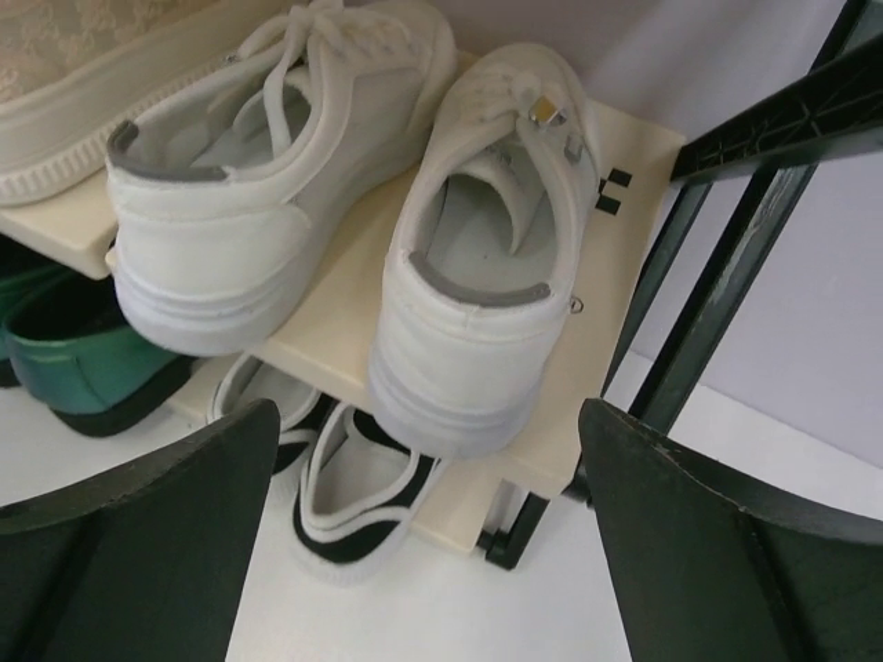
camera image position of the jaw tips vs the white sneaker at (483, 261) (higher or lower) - Lower.
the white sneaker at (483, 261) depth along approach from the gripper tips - 10.3 cm.
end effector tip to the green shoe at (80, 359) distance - 29.5 cm.
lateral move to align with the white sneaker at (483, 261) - Right by 2.3 cm.
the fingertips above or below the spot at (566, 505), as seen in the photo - Above.
